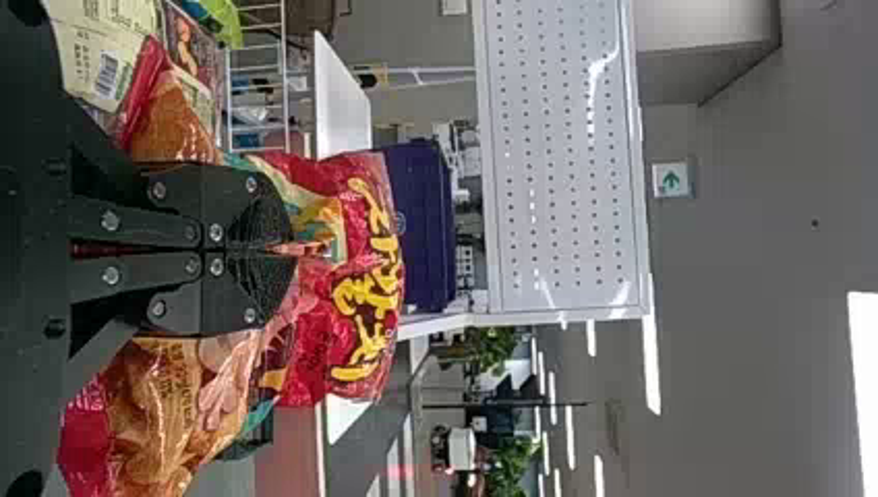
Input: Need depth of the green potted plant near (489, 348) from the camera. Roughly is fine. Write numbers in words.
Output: nine hundred four centimetres
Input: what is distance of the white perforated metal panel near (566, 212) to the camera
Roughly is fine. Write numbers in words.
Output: fifty-four centimetres
